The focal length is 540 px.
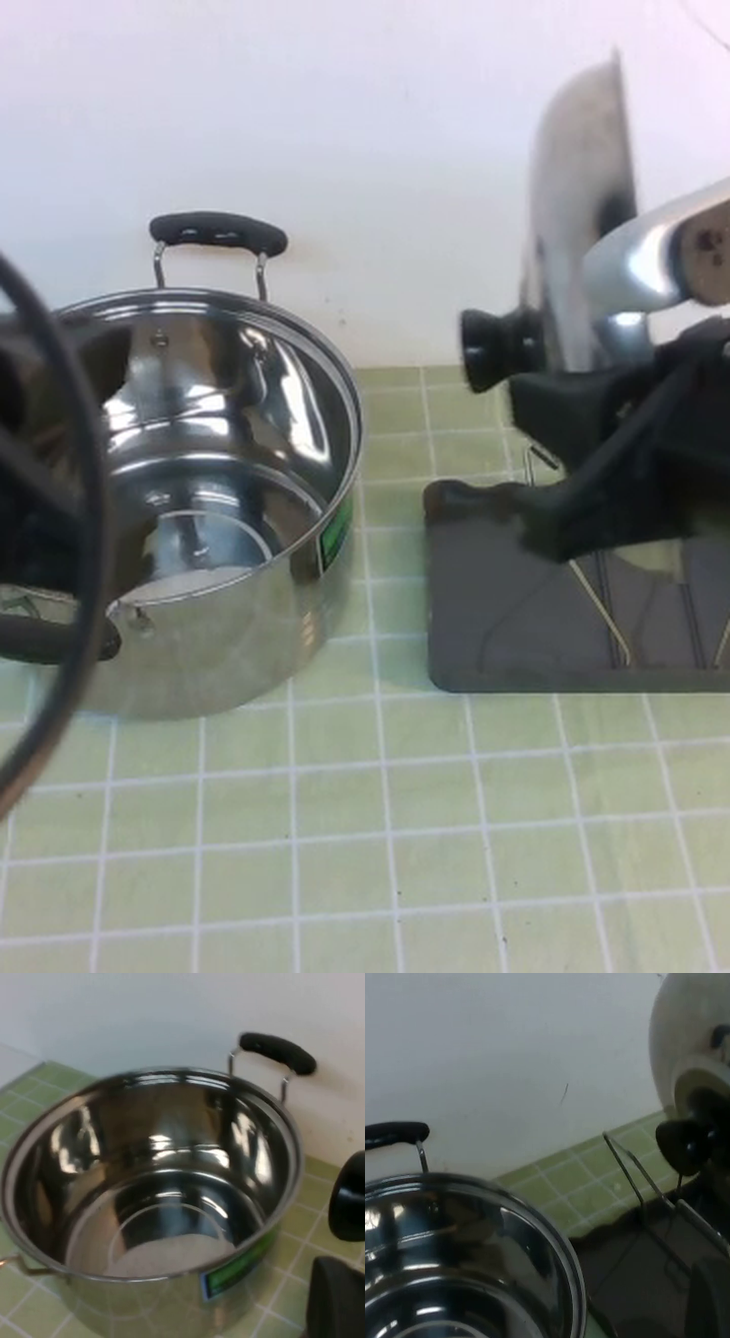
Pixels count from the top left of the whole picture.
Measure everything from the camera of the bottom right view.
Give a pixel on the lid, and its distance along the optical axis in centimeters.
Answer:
(727, 1032), 29.2 centimeters

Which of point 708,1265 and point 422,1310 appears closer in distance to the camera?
point 708,1265

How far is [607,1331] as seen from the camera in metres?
0.494

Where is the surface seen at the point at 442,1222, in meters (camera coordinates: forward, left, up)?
(0.475, 0.092, -0.059)

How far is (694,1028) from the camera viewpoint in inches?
12.42

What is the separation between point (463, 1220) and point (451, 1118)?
0.105 metres

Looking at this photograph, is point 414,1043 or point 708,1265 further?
point 414,1043

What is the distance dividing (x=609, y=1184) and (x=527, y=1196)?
0.096 m

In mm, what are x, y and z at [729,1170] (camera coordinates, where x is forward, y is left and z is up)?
(328, -107, -9)

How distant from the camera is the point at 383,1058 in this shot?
0.435 metres

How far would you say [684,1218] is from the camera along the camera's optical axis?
0.594 meters

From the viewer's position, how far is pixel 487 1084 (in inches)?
20.08

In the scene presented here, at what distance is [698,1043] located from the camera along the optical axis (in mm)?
315

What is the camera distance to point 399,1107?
0.479 metres

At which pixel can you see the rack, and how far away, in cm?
(642, 1281), 53.6 cm

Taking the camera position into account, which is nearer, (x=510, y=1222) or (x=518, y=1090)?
(x=510, y=1222)

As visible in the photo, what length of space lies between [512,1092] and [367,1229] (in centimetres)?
18.8

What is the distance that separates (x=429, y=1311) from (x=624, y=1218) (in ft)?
0.744

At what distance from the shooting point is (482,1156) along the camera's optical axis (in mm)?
577
